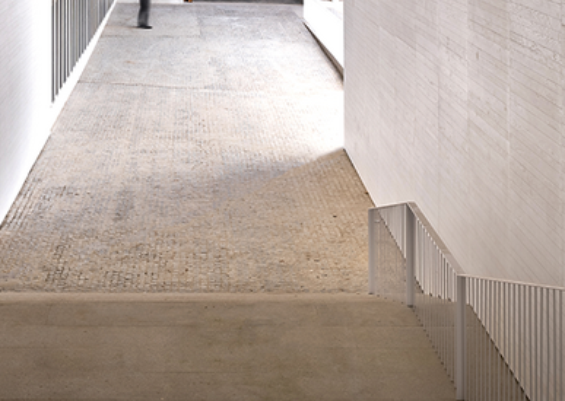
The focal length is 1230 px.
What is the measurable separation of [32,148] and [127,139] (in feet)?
5.71

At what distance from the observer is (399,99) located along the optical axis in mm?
11224

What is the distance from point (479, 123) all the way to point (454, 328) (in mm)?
2063

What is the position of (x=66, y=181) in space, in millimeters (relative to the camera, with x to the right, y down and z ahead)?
(-2337, -204, 13130)

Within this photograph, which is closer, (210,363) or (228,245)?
(210,363)

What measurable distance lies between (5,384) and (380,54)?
676cm

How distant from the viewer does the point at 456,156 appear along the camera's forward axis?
29.2ft

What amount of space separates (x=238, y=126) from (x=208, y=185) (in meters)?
3.25

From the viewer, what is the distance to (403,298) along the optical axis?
8.45 m

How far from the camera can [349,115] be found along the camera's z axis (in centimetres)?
1461

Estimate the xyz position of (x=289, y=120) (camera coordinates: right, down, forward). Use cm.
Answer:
(9, -109, 1665)

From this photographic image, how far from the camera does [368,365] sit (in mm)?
7030

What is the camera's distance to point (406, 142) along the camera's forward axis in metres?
10.8

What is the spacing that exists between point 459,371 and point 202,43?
17535mm

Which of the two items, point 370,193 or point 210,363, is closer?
point 210,363

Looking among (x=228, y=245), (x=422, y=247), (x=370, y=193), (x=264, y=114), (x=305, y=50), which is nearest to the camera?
(x=422, y=247)

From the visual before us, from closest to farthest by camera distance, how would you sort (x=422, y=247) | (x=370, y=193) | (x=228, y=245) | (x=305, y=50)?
1. (x=422, y=247)
2. (x=228, y=245)
3. (x=370, y=193)
4. (x=305, y=50)

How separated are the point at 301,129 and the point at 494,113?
329 inches

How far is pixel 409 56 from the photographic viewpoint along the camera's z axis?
1078 centimetres

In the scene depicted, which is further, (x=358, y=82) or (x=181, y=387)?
(x=358, y=82)

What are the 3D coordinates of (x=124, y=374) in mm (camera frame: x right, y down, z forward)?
(-877, 965, 6798)

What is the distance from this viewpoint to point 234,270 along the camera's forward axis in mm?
10254

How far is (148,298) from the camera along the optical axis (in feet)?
27.6
